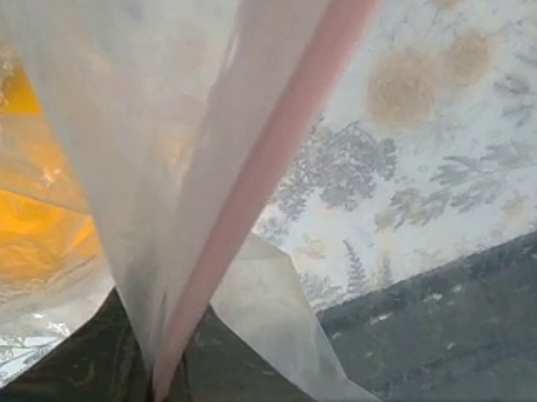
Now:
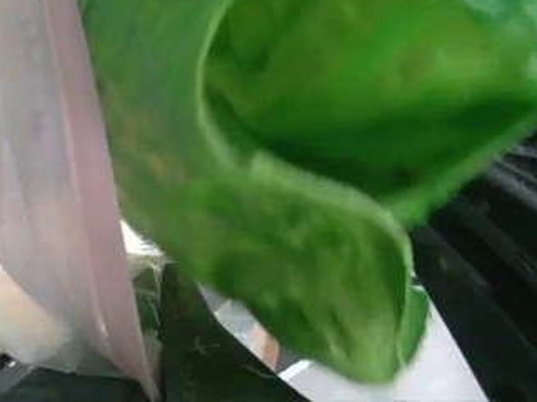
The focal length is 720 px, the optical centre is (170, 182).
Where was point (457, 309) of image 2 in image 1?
moved
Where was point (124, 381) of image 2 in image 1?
on the gripper
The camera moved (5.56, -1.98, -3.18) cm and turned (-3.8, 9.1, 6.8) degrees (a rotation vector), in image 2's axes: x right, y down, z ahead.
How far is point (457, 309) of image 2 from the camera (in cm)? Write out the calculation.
Match in image 1: it moved, so can't triangulate
Depth by eye ≈ 14.1 cm
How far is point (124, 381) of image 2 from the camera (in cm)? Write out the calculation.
Match in image 1: it moves with the camera, so can't triangulate
Depth by eye ≈ 8.5 cm
